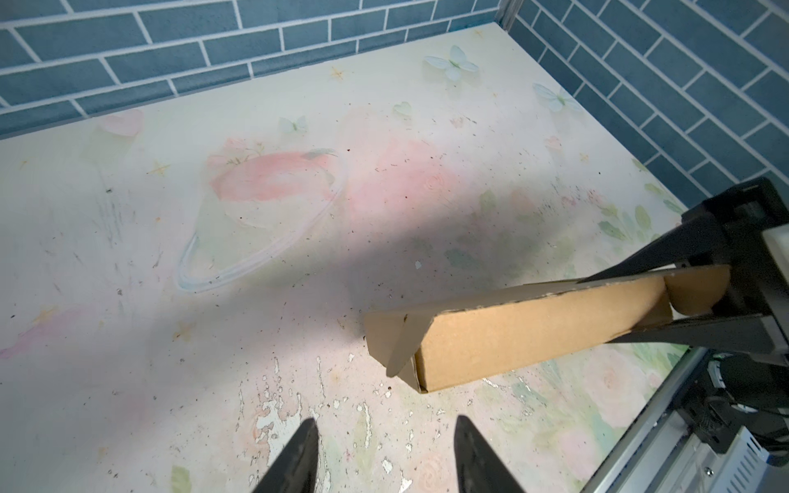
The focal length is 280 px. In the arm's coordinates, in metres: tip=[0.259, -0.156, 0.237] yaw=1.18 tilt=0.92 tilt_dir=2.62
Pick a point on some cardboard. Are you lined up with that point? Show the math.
Cardboard: at (442, 344)
Where the gripper would land if lowered vertically: (342, 418)
Error right in the image ~ 0.042 m
Error up in the image ~ 0.036 m
Image right, in the arm's axes = (cos(yaw), sin(yaw)) = (cos(1.18), sin(1.18)) = (0.381, 0.925)
Image up, in the arm's axes = (-sin(yaw), cos(yaw)) = (-0.925, 0.381)
Move = error right * image right + error up * image up = 0.042 * (0.381, 0.925) + 0.036 * (-0.925, 0.381) = (-0.017, 0.053) m
Target = tip + move = (0.259, -0.156) + (-0.017, 0.053) = (0.242, -0.103) m
Distance to move = sqrt((-0.017)**2 + 0.053**2) = 0.056 m
Lined up (within 0.02 m)? 0.056 >= 0.02, so no
